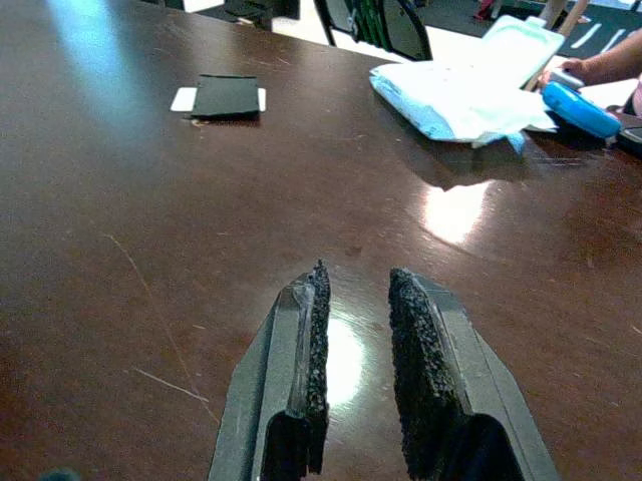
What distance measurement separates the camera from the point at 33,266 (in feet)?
0.72

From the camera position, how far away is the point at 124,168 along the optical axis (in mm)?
311

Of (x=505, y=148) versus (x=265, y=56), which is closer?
(x=505, y=148)

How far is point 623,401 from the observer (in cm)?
17.3

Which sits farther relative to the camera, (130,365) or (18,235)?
(18,235)

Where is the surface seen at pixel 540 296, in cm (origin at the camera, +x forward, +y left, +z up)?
(22.4, -12.2, -3.4)

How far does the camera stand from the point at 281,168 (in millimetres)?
328

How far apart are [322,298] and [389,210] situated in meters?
0.20

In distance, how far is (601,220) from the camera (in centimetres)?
29.3

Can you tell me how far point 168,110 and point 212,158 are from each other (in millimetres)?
110

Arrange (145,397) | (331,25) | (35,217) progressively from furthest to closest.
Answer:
(331,25)
(35,217)
(145,397)

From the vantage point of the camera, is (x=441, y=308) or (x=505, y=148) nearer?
(x=441, y=308)

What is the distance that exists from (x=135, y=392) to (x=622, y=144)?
1.523 feet

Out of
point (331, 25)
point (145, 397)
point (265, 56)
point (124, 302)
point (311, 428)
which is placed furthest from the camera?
point (331, 25)

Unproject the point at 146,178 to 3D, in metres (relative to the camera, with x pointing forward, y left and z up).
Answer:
(0.301, 0.129, 0.042)

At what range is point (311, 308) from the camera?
0.09m

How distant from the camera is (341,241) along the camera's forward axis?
0.834ft

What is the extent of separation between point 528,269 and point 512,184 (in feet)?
0.36

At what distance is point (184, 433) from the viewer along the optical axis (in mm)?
150

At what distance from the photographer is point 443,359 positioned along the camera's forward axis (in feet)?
0.24

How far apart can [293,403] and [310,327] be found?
0.02 meters

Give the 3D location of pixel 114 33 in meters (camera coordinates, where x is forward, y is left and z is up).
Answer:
(0.575, 0.292, 0.286)

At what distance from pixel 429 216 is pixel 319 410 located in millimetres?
230
